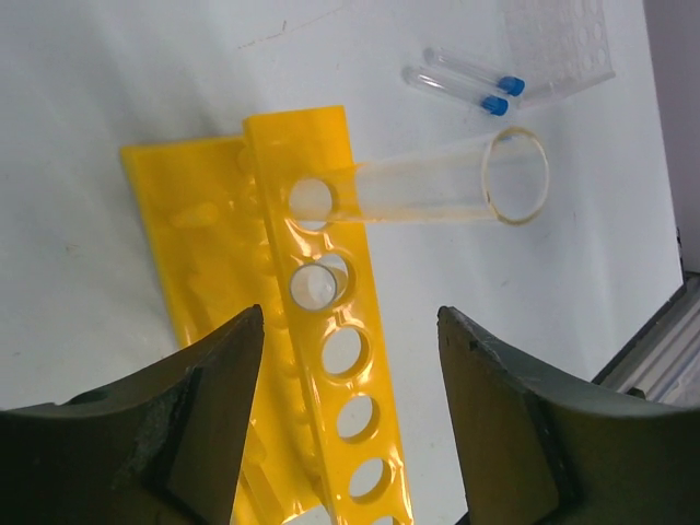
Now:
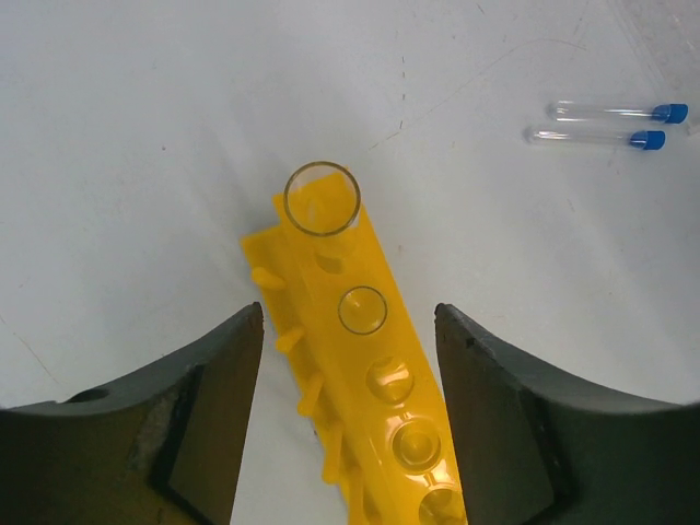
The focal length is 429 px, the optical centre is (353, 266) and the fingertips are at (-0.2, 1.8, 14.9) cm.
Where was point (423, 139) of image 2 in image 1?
[307, 50]
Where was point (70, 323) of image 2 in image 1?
out of view
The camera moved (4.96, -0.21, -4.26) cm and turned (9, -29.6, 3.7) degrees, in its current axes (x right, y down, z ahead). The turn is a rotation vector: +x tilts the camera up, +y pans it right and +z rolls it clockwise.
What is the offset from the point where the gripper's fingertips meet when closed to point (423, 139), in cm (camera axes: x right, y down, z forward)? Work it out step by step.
In image 1: (307, 50)
Lens distortion: small
Without the rotation = (307, 50) rotated by (-9, 29.6, -3.7) degrees = (522, 114)
Parallax in x = 522 - 423 = 99 px
Pixels from centre = 522 - 353 = 169 px
Depth = (focal length * move right - pixels from centre * move ahead) / parallax = (429 * 4.96 - 169 * (-4.26)) / 99 = (2127.84 - (-719.94)) / 99 = 2847.78 / 99 = 28.8 cm
Right of the camera = (x - centre x) * depth / focal length = (423 - 353) * 28.8 / 429 = 4.7 cm
Down from the camera = (y - centre y) * depth / focal length = (139 - 266) * 28.8 / 429 = -8.5 cm
Offset = (right, down, depth) - fingertips = (4.7, -8.5, 28.8) - (-0.2, 1.8, 14.9) = (4.9, -10.3, 13.9) cm
Between the fingers? no
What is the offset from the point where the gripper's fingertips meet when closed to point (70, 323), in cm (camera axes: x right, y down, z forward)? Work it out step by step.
In image 1: out of view, so can't triangulate
Depth: about 28.1 cm
Right of the camera: about -18.8 cm
Down from the camera: about 3.8 cm
Offset = (right, down, depth) - fingertips = (-18.8, 3.8, 28.1) - (-0.2, 1.8, 14.9) = (-18.6, 2.0, 13.2) cm
Between the fingers? no
